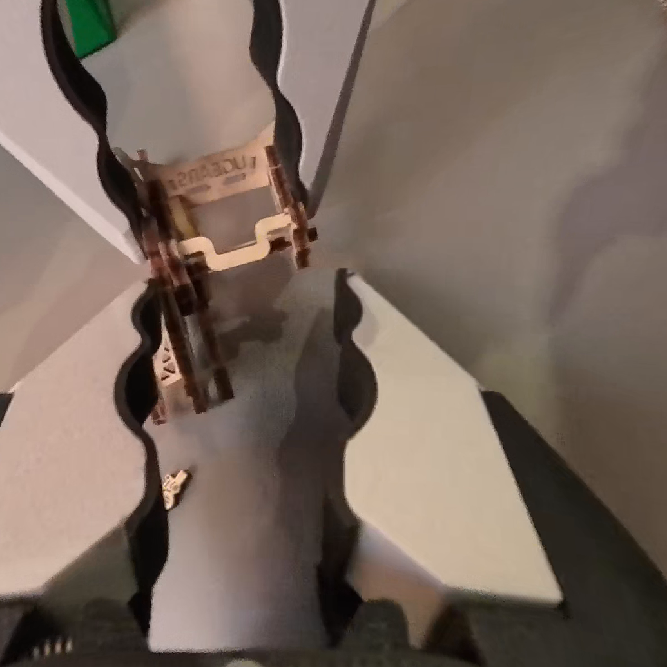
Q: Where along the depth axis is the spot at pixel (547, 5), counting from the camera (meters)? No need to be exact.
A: 0.19 m.
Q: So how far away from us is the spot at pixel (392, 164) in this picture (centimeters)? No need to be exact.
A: 18 cm.
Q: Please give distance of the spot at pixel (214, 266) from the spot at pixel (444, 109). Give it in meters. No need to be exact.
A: 0.10 m.
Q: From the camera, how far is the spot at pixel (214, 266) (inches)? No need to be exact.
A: 5 in.
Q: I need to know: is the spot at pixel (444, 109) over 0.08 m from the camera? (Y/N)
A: Y.
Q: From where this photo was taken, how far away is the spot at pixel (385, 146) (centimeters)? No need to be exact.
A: 18 cm.
